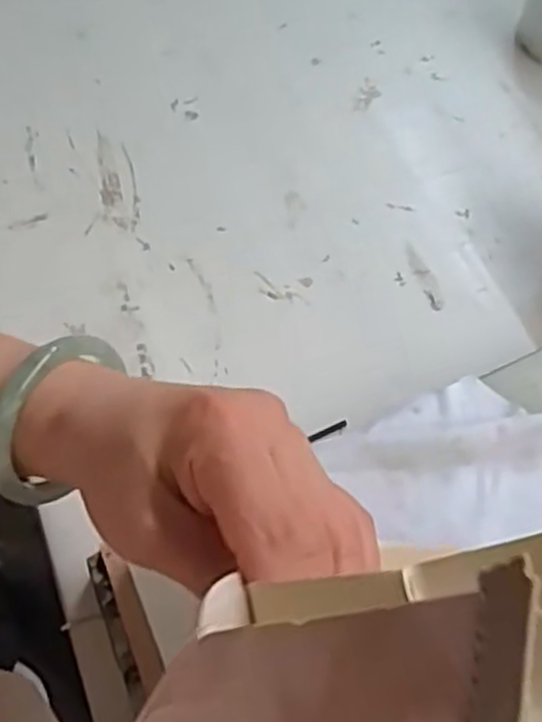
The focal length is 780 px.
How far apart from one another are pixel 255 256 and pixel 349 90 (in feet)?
0.562

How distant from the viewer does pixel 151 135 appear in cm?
55.5

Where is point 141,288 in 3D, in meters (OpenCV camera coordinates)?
(-0.080, -0.047, 0.493)

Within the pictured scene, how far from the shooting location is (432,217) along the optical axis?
1.702 feet

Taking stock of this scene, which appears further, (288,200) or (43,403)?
(288,200)

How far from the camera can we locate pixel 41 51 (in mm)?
598

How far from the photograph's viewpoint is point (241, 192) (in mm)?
524

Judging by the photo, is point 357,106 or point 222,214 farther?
point 357,106

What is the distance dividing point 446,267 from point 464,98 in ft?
0.526

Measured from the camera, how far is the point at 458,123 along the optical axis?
55.2 centimetres

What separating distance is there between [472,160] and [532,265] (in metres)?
0.096

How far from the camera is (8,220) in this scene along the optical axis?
0.516 metres

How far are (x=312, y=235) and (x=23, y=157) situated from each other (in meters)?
0.211

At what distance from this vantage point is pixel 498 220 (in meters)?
0.511

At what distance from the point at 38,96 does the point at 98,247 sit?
14.9cm

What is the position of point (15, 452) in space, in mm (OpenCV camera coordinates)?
(-95, 33, 306)

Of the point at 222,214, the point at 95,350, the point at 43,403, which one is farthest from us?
the point at 222,214

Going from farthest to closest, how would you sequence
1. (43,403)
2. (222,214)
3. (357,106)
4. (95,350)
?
(357,106), (222,214), (95,350), (43,403)

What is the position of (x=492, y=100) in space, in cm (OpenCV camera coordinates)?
(16.9, -20.0, 56.5)

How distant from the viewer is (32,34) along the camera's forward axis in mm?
613

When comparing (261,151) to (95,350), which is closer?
(95,350)

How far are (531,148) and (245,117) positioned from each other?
213 millimetres

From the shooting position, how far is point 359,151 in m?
0.544
